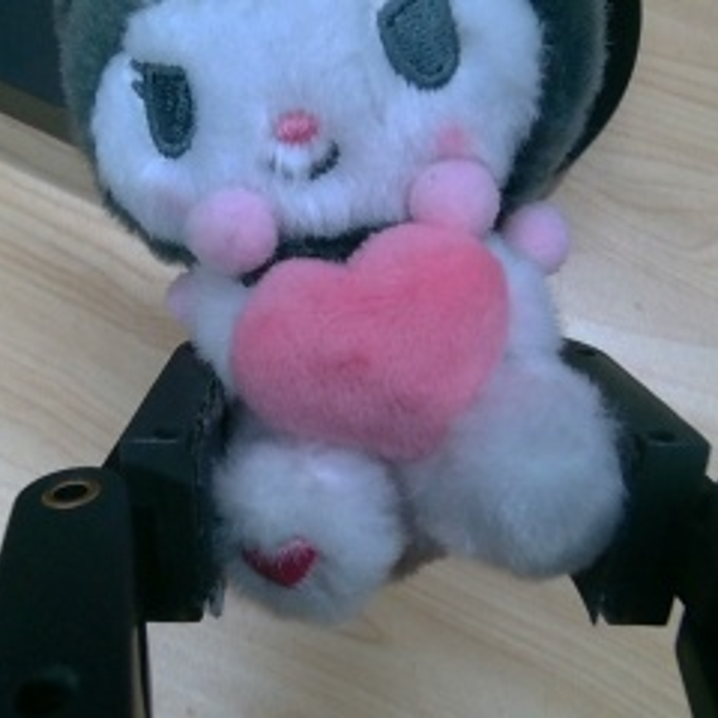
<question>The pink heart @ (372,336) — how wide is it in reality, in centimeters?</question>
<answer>2.8</answer>
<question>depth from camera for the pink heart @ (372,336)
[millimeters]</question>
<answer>69</answer>
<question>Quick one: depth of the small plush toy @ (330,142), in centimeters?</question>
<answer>7.4</answer>
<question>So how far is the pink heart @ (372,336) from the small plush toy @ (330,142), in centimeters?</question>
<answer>2.4</answer>
